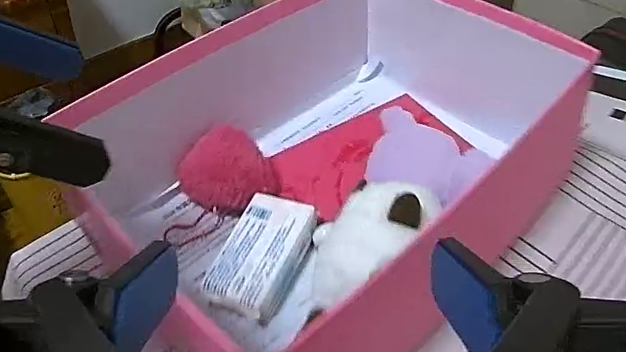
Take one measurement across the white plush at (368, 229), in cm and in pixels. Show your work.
True span ≈ 7.6 cm
Endpoints: (313, 283), (415, 186)
Apparent span = √((415 - 313)² + (283 - 186)²) = 141 px
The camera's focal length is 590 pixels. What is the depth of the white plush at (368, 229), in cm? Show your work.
Depth = focal length · true span / apparent span = 590 · 7.6 / 141 = 31.8 cm
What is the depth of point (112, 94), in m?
0.344
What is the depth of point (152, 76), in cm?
36.1
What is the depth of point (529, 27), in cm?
37.2
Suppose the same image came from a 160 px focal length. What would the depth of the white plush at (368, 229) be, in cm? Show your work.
Depth = focal length · true span / apparent span = 160 · 7.6 / 141 = 8.6 cm
